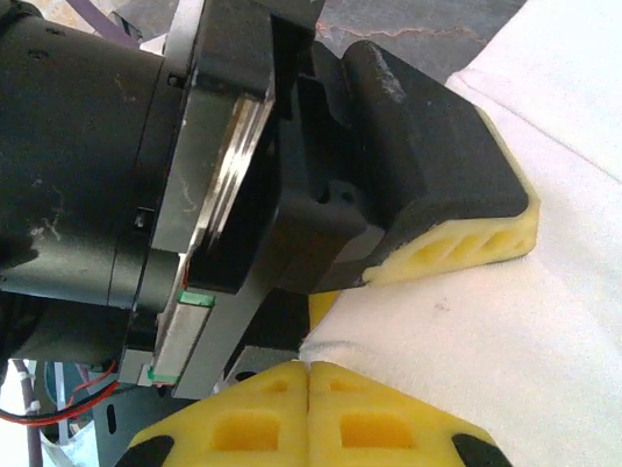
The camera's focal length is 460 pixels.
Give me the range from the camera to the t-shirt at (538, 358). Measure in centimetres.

15.1

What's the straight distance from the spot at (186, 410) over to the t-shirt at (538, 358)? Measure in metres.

0.124

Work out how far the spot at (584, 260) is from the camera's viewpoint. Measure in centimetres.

15.2

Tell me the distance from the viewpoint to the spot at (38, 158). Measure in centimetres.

7.4

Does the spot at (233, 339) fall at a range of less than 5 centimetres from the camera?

nope

